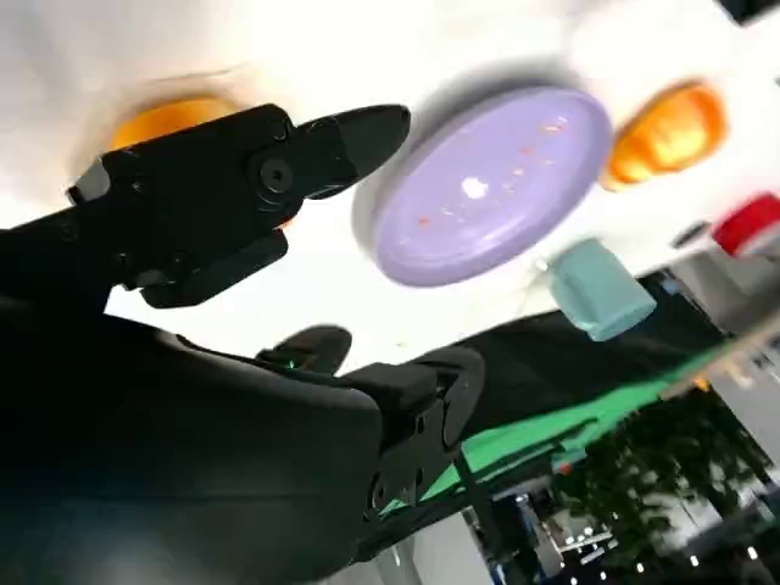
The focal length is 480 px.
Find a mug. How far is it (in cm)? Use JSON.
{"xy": [597, 293], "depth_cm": 53.6}
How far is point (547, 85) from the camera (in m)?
0.293
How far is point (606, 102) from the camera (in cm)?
36.4
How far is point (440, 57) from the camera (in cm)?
26.5
